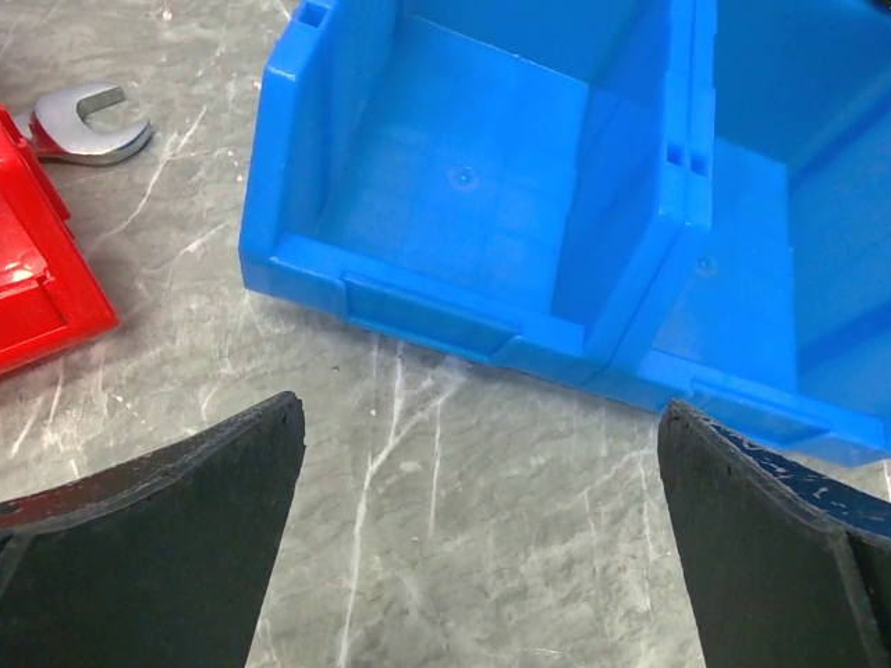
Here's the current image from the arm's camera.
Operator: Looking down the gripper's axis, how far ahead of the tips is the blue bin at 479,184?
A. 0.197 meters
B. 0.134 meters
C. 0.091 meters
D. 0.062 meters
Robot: A.
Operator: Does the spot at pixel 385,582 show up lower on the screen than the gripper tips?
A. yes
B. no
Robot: A.
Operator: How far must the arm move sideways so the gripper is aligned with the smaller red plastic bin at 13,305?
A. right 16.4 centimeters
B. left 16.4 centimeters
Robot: B.
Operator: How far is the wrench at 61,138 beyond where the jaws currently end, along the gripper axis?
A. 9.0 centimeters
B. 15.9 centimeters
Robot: B.
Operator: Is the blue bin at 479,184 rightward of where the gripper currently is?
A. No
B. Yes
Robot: A.
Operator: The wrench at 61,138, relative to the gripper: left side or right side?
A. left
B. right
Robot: A.
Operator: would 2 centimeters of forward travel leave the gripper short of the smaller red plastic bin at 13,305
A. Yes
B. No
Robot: A.
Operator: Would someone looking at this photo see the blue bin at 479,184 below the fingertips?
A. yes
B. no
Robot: B.
